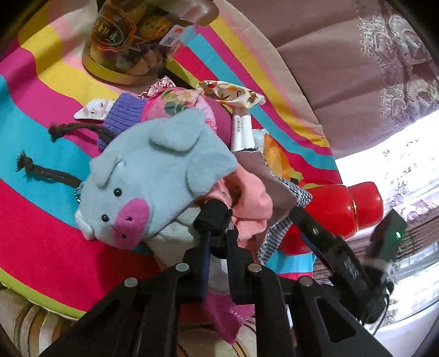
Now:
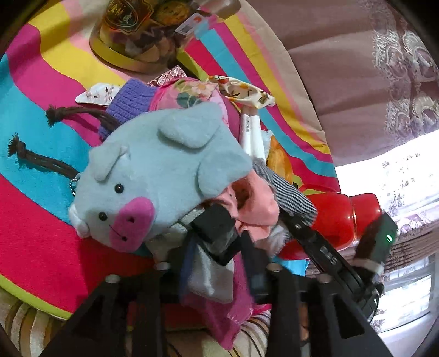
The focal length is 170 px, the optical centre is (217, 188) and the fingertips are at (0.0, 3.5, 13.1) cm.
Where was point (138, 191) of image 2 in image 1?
[134, 194]
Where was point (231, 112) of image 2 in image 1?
[221, 114]
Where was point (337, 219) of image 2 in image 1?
[337, 211]
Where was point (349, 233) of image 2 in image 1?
[350, 224]
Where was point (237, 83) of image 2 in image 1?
[226, 86]
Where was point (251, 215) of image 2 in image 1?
[245, 210]
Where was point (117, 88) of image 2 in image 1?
[111, 103]
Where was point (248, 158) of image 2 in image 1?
[233, 156]
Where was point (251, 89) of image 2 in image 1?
[240, 90]
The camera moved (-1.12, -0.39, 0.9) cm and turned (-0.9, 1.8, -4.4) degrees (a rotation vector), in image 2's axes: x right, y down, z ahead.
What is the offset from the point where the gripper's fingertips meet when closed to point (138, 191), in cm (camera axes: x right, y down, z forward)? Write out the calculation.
Match in image 1: (134, 194)
Lens distortion: too large to triangulate
Depth by eye: about 8.5 cm
Right of the camera: about -4.2 cm
Down from the camera: about 0.2 cm
Offset = (right, down, depth) - fingertips = (-4.2, 0.2, 8.5) - (0.0, 3.5, 13.1) = (-4.2, -3.3, -4.6) cm
Would closing now pinch that exact spot? no
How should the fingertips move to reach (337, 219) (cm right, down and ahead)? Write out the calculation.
Match in image 1: (337, 211)
Lens distortion: too large to triangulate
Depth by eye: about 23.2 cm
Right of the camera: about 20.5 cm
Down from the camera: about 5.4 cm
Offset = (right, down, depth) - fingertips = (20.5, 5.4, 23.2) - (0.0, 3.5, 13.1) = (20.5, 1.9, 10.1) cm
Would closing now pinch that exact spot? no
